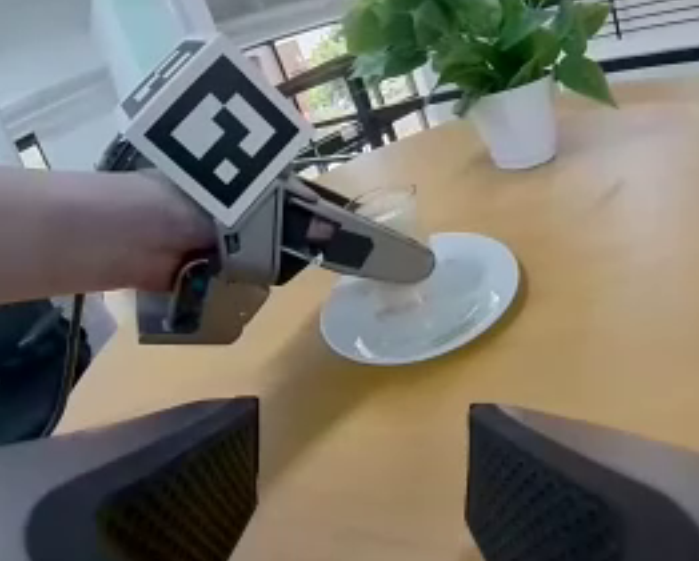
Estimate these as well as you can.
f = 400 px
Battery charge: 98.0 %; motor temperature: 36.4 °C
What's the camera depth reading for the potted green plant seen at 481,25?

35.4 cm

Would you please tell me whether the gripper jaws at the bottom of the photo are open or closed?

The jaws at the bottom of the photo are open, with a gap between them.

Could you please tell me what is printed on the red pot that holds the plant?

The plant's pot is actually white rather than red, and no print can be seen on it.

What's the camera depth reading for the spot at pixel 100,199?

17.9 cm

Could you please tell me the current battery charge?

The battery charge is 98.0 %.

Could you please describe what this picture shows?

A hand-held gripper device with a black-and-white square marker reaches over a clear glass on a white saucer, on a wooden table with a leafy potted plant, while another pair of gripper jaws is visible in the foreground.

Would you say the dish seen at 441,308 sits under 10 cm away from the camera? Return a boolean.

false

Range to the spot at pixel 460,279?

29.3 cm

